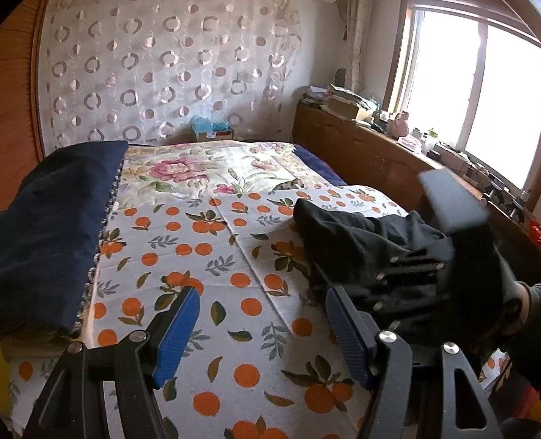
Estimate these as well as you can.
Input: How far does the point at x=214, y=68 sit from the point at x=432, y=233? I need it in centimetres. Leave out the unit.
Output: 186.8
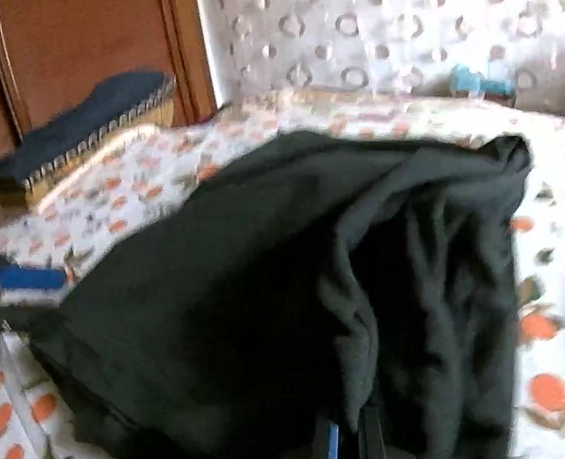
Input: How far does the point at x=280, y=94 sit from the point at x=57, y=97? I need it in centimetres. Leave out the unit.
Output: 85.6
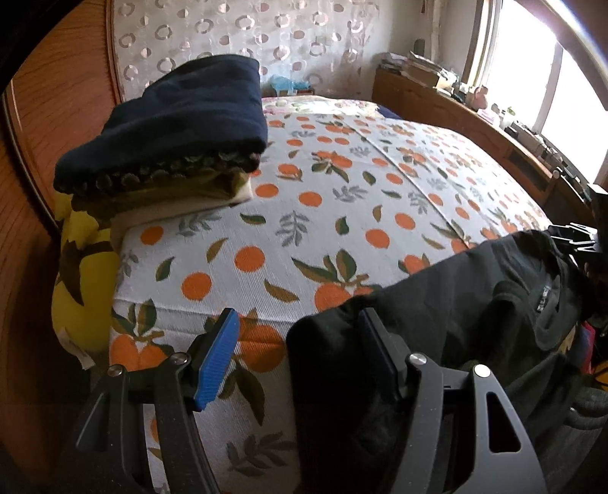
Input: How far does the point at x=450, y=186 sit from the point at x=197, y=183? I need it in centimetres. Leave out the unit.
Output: 27.1
